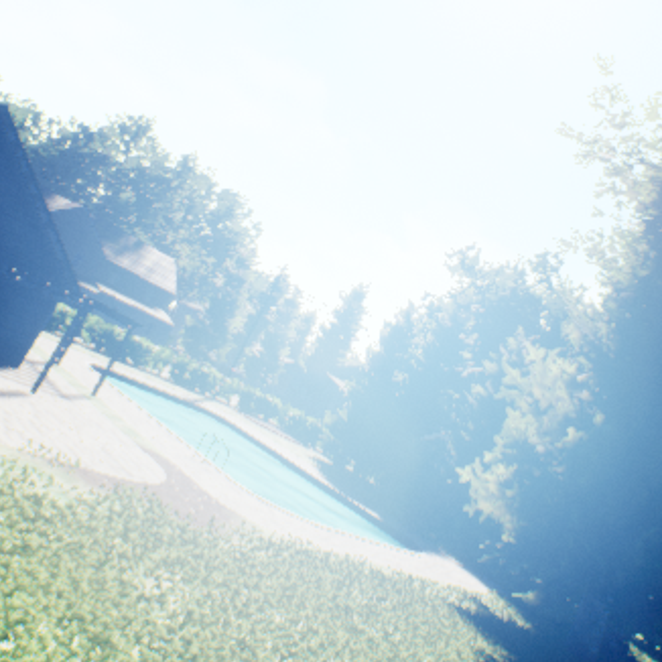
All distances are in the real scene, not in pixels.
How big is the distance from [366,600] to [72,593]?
8.77 metres

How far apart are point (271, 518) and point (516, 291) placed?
4501 cm

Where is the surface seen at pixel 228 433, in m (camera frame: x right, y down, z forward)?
(-5.97, 5.86, 41.44)

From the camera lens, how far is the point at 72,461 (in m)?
16.5

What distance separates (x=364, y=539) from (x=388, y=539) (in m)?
6.49

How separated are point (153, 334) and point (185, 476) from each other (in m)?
63.3

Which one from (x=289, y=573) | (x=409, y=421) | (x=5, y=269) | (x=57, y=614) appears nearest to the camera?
(x=57, y=614)

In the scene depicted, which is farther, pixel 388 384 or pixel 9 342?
pixel 388 384

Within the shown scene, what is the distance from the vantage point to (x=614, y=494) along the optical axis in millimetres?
19855

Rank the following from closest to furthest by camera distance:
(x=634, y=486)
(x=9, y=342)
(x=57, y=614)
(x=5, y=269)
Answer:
(x=57, y=614), (x=634, y=486), (x=5, y=269), (x=9, y=342)

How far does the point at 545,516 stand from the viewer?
21.6 m

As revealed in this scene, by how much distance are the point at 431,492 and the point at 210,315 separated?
156 ft

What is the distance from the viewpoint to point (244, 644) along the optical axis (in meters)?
11.0

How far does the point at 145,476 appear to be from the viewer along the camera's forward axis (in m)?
18.5

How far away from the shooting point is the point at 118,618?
32.5ft

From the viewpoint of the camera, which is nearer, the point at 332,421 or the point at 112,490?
the point at 112,490

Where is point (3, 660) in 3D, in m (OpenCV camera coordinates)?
(-3.38, 3.36, 7.79)

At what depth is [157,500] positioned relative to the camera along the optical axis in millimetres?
16694

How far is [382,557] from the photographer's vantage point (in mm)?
22895

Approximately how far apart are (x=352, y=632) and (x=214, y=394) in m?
39.1

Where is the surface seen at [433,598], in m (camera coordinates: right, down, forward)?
(3.11, 7.58, 20.25)

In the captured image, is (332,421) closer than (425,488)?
No

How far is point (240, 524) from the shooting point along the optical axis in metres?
18.3
